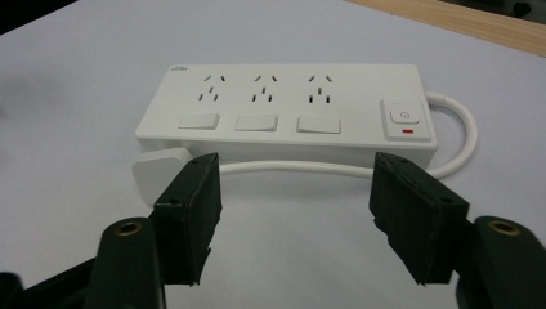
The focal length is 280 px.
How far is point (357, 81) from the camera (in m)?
0.22
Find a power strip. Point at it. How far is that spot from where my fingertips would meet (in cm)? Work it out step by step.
Where the fingertips would meet: pixel (294, 170), depth ≈ 11.2 cm
Power strip: pixel (320, 112), depth ≈ 20.3 cm
Ahead = object depth - fingertip depth = 20.3 - 11.2 = 9.1 cm
Right of the fingertips ≈ 2.6 cm
Down from the fingertips ≈ -3.7 cm
Straight-line distance = √(ahead² + right² + down²) = √(9.1² + 2.6² + (-3.7)²) = 10.2 cm
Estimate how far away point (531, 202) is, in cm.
17.5
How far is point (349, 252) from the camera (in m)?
0.17
